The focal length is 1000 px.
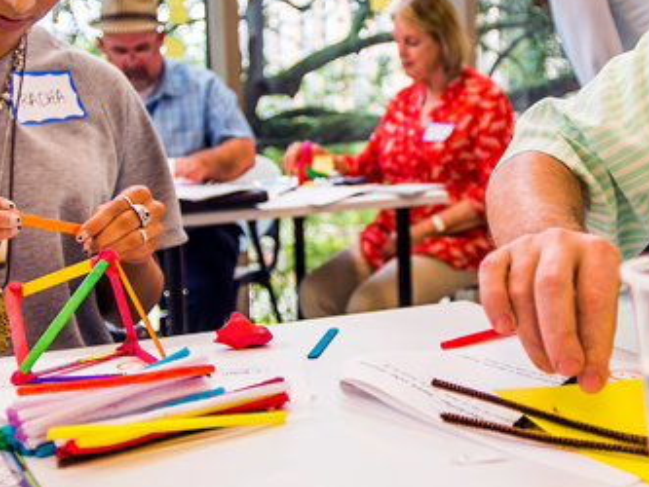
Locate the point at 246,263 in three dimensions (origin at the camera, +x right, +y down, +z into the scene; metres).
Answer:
(-0.32, 0.08, 4.27)

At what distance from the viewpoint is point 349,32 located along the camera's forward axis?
4325mm

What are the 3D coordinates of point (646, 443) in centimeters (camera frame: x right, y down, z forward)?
(26, 16, 81)

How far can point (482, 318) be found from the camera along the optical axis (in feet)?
4.10

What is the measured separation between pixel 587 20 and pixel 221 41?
1.52m

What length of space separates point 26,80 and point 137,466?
3.07 ft

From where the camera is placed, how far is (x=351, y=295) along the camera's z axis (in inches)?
149

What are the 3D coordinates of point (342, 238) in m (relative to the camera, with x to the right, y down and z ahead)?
(0.08, -0.02, 4.34)

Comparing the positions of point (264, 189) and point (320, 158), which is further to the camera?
point (320, 158)

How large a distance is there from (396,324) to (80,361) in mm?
378

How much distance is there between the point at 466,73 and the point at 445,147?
13.5 inches

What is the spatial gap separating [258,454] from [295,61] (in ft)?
11.6

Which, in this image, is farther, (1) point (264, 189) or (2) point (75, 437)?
(1) point (264, 189)

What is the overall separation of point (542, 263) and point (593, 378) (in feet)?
0.36

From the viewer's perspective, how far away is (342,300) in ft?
12.6

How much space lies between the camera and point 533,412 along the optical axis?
90cm

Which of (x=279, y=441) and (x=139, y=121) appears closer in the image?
(x=279, y=441)

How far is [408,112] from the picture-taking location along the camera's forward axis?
3981 mm

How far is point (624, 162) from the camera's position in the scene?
3.99ft

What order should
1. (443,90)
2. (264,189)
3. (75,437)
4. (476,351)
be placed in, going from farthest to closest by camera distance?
(443,90)
(264,189)
(476,351)
(75,437)

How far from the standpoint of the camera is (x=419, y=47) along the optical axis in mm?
3861

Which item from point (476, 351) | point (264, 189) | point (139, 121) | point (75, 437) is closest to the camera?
point (75, 437)

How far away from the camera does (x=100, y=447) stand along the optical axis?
0.86 meters
